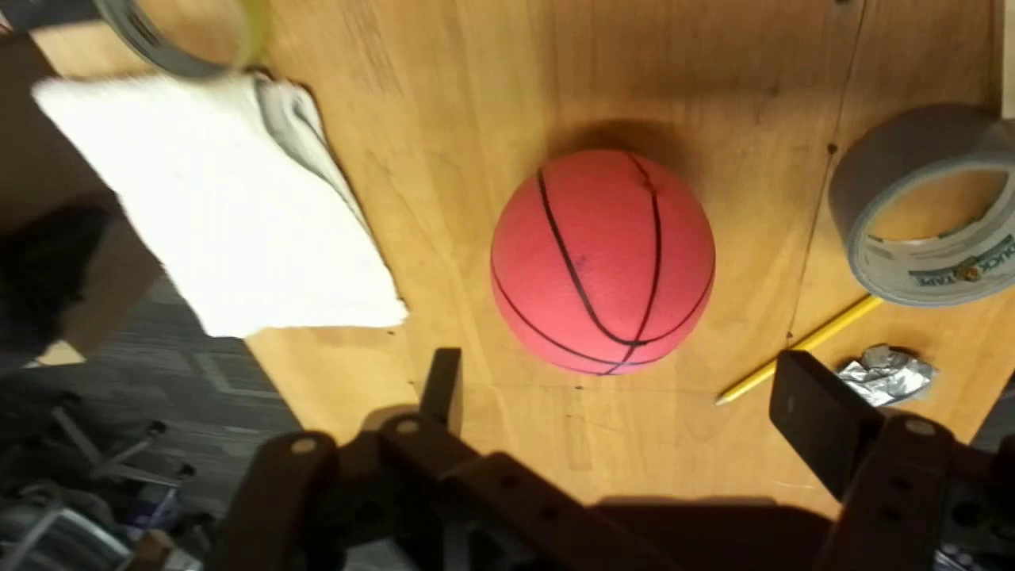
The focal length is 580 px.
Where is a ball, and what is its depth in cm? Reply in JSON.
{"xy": [604, 247], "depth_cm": 25.0}
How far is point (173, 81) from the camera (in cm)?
32.7
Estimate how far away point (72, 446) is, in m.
2.603
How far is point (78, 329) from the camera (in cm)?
74.1
